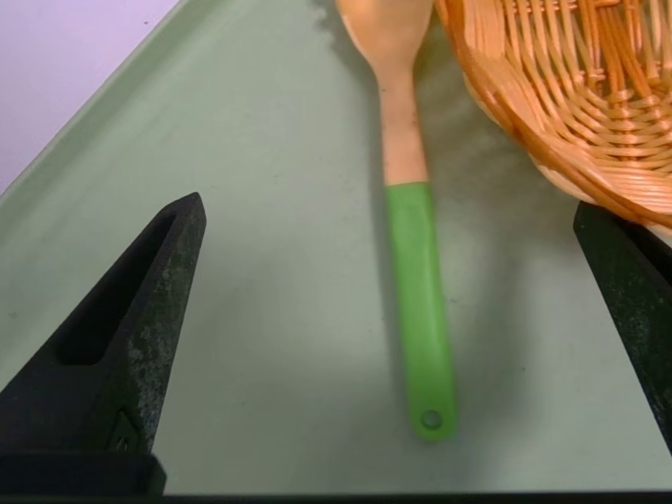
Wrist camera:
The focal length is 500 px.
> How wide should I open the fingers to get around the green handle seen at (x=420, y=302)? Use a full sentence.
Measured across, the green handle seen at (x=420, y=302) comes to 14 mm.
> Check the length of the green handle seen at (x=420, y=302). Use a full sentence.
In the real world, the longest dimension of the green handle seen at (x=420, y=302) is about 77 mm.
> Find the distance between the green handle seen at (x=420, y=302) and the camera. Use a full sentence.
Judging by eye, the green handle seen at (x=420, y=302) is 148 mm from the camera.
